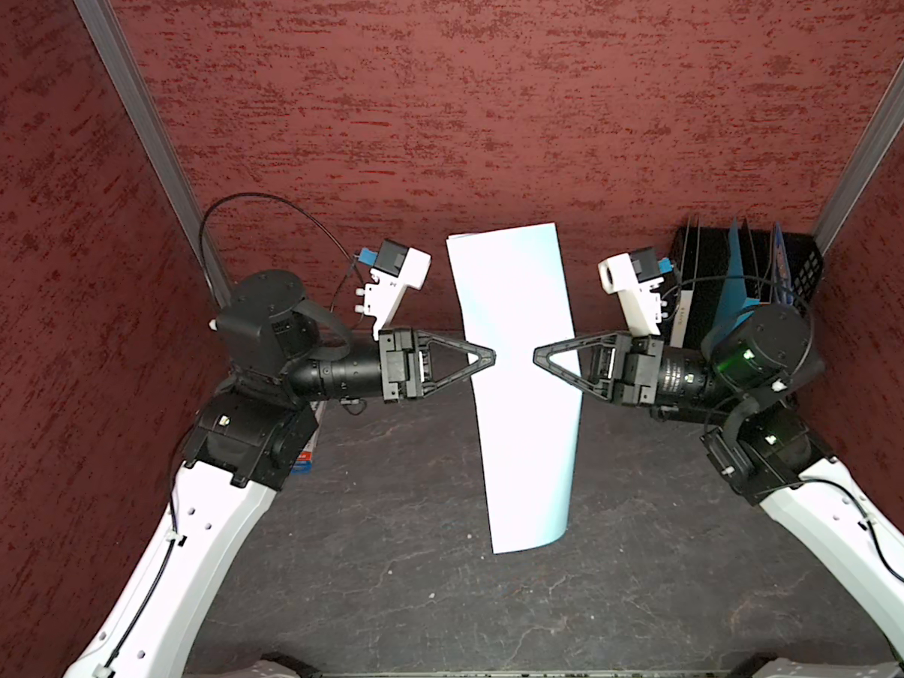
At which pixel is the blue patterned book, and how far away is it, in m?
(782, 274), 0.911 m
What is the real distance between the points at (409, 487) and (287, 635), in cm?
30.4
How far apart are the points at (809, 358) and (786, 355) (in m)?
0.019
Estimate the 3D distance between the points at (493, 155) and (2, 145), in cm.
66.4
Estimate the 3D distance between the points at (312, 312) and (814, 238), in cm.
101.3
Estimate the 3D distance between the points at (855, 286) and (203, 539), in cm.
108.9
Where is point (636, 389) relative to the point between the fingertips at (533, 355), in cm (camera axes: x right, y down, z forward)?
8.6, 3.1, -3.8
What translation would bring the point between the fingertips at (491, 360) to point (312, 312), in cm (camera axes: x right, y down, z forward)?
-14.1, -3.3, -9.2
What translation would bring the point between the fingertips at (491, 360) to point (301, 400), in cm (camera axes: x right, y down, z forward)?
-16.3, 3.7, -5.4
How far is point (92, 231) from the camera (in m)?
0.782
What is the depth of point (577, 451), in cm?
52.7
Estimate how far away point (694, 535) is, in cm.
93.5
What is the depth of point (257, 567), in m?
0.894
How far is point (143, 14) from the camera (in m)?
0.778
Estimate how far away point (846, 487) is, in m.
0.459
